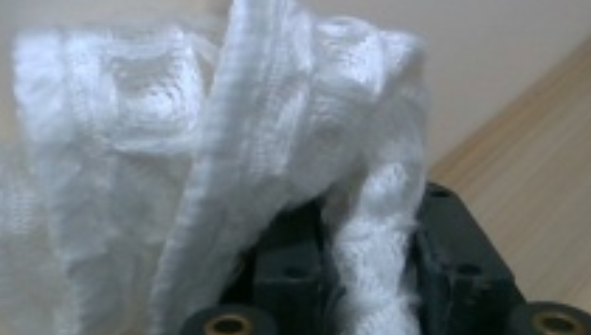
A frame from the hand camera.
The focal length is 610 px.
Along the viewing direction, how far away is pixel (575, 181) (centimeters)?
Answer:
18.0 centimetres
What's the depth of pixel (491, 114) in this frame (centimeters)?
Answer:
19.7 centimetres
Answer this for the image: pixel (212, 212) closer to the camera than pixel (569, 119)?
Answer:
yes
Ranking pixel (547, 240) and pixel (68, 142) by distance from the camera, which comes out farther?
Answer:
pixel (547, 240)
camera to pixel (116, 150) distance pls
In centimeters, please.
Answer:
7.3 centimetres
